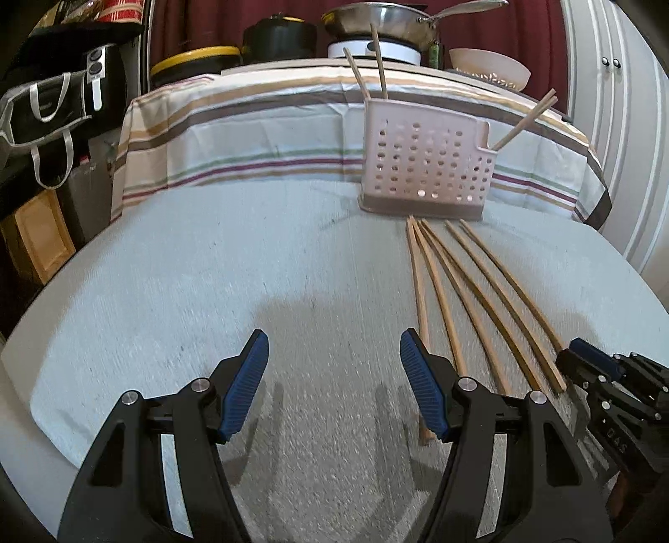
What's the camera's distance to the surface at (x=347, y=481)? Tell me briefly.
Maybe 94 mm.

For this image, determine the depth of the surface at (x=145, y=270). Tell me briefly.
Its depth is about 220 mm.

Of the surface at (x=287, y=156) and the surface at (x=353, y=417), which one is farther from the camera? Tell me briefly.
Farther: the surface at (x=287, y=156)

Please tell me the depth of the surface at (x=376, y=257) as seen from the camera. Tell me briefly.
Depth: 247 mm.

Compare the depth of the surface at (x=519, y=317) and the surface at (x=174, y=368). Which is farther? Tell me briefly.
It would be the surface at (x=519, y=317).

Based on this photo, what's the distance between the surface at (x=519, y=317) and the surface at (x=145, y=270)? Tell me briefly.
I get 361 mm.

